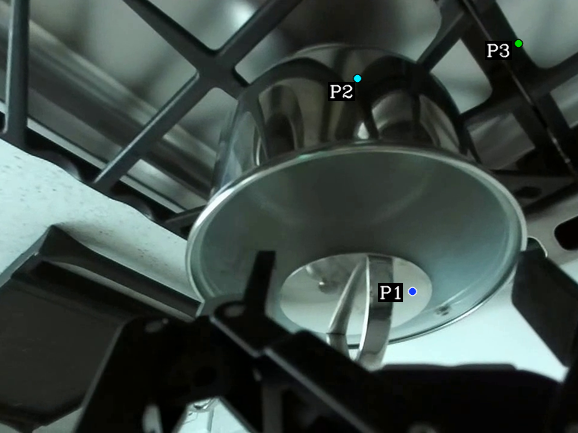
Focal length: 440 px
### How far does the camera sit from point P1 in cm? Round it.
roughly 24 cm

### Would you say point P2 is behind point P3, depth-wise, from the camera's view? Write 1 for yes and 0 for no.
0

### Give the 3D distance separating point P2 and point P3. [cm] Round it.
roughly 12 cm

